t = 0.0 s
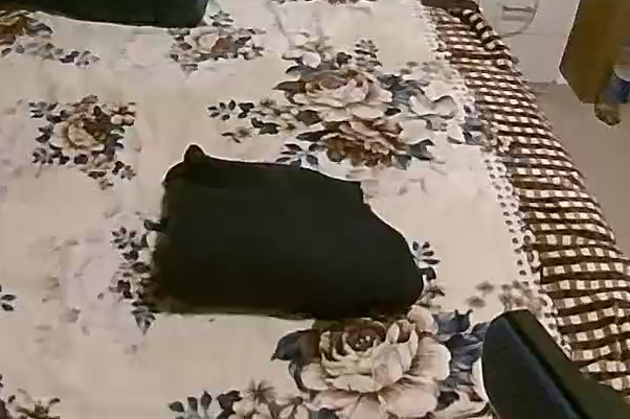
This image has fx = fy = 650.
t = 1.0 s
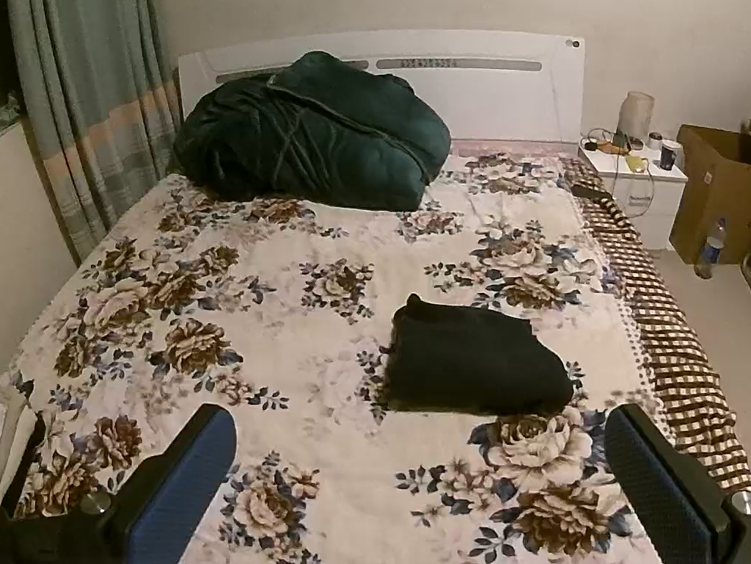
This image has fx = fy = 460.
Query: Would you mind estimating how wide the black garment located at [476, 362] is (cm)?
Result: 35.3cm
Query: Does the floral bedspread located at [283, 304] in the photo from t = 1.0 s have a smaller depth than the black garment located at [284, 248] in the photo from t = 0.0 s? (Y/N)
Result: N
